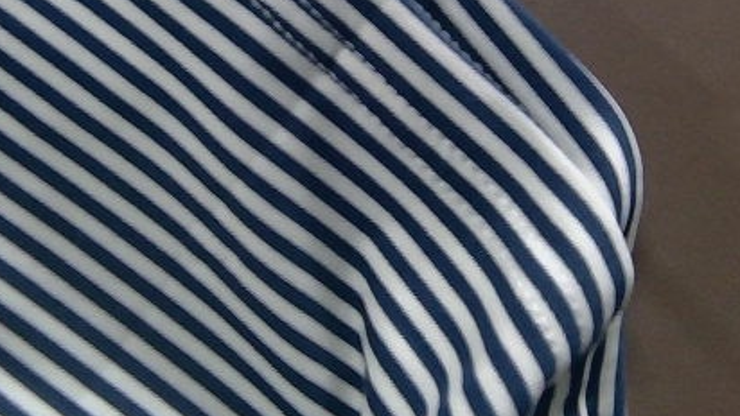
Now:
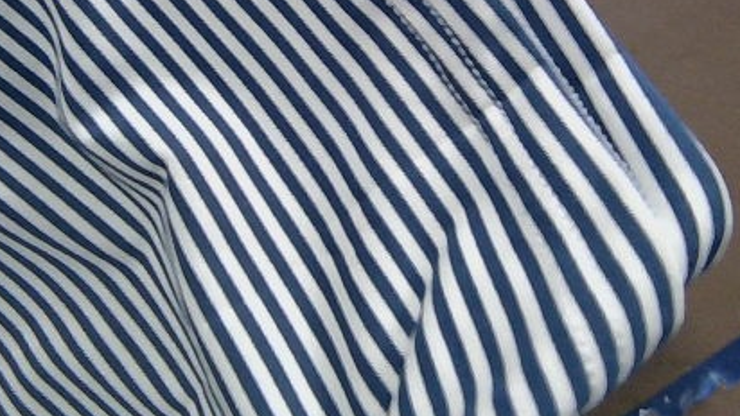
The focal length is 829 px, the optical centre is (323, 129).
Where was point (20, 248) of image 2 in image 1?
out of view
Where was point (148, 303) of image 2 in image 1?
out of view
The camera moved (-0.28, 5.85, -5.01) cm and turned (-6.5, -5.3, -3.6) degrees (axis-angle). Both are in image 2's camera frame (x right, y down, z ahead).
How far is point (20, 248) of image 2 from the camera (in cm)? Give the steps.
Match in image 1: out of view, so can't triangulate
Estimated depth ≈ 24.3 cm
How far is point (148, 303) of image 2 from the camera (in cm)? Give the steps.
Match in image 1: out of view, so can't triangulate
Estimated depth ≈ 23.9 cm
